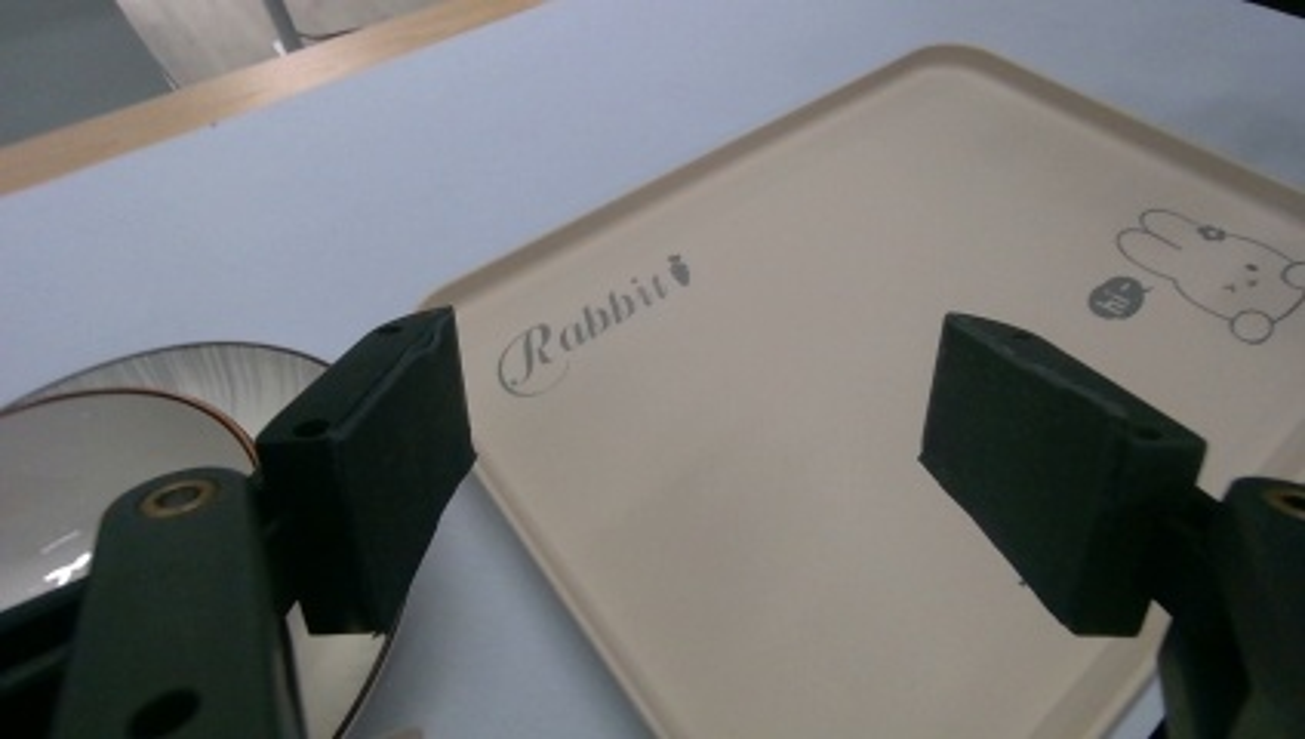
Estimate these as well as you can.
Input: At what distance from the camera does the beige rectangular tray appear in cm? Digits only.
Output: 26.3
